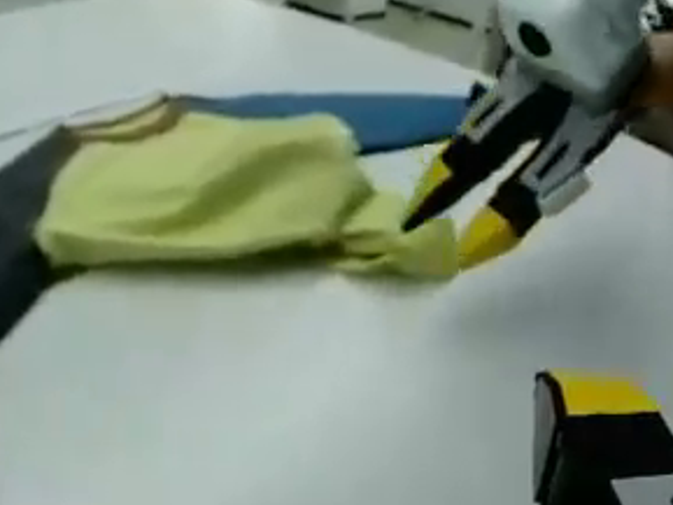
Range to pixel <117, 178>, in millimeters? 347 mm
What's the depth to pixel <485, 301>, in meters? 0.310 m
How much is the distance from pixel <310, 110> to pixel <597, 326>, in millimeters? 348 mm
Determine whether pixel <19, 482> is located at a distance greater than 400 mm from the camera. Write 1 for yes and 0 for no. 0
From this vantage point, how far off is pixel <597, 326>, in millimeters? 301 mm
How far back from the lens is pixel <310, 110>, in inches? 19.6 in
